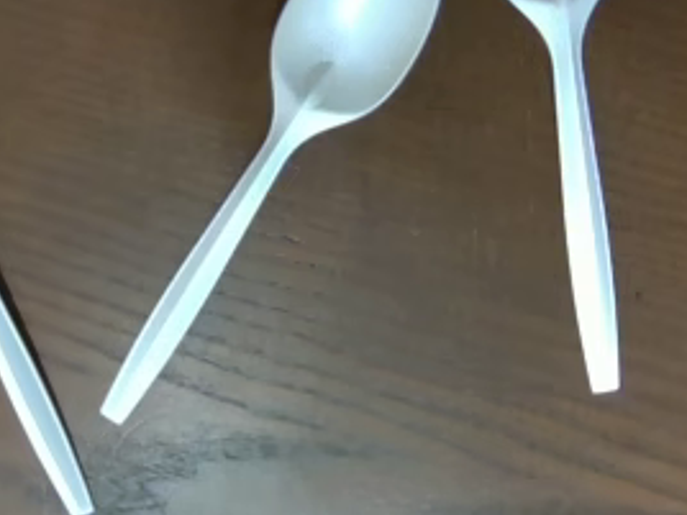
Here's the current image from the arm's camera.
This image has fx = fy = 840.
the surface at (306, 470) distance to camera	0.251 m.
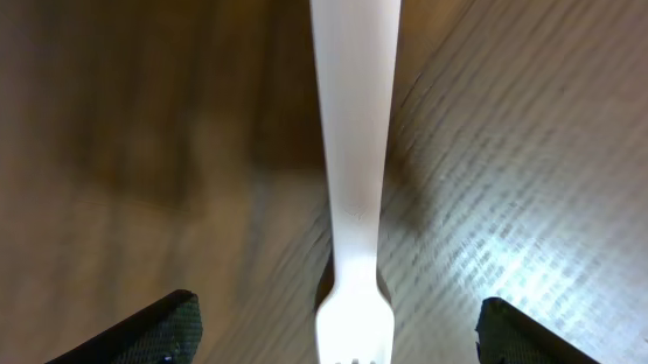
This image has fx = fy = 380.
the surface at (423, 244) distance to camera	0.115 m.
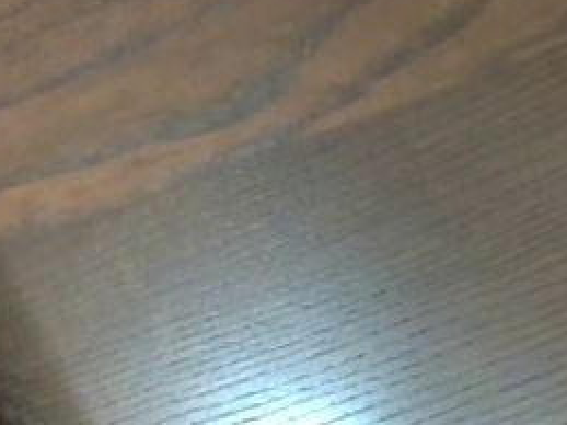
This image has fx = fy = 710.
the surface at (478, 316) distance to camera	0.252 m.
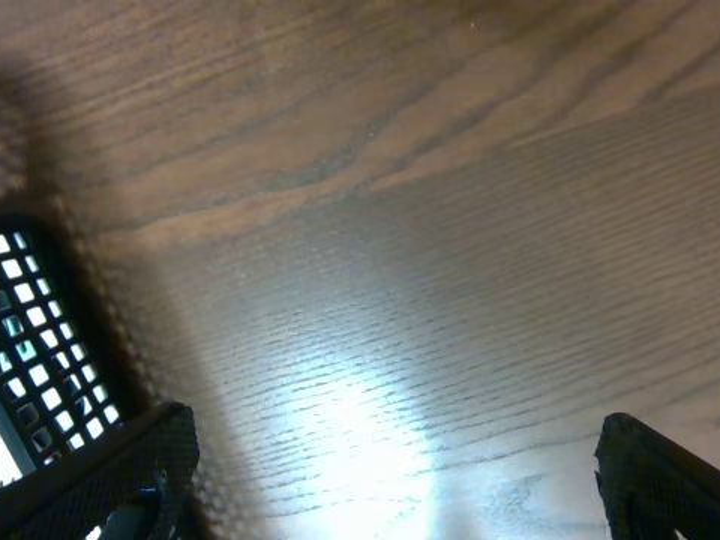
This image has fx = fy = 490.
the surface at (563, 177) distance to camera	0.237 m.
